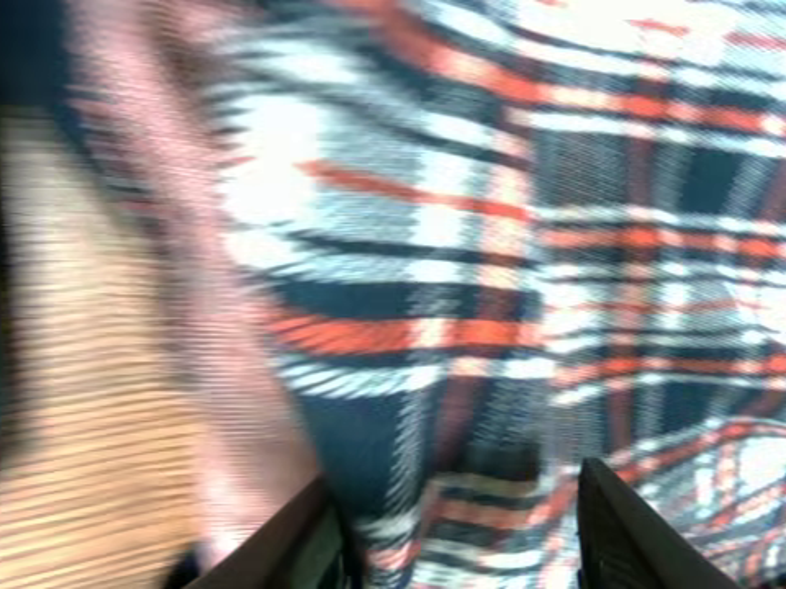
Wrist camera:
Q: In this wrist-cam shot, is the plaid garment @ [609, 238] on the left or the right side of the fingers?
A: It's right for the plaid garment @ [609, 238].
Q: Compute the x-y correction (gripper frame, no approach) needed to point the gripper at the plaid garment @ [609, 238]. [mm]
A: The gripper should go 36 mm to the right and 24 mm up.
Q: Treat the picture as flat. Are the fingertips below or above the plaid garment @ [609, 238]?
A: In the picture, the fingertips are below the plaid garment @ [609, 238].
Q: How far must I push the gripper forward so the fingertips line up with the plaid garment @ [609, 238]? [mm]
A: Roughly 62 mm ahead of the tips.
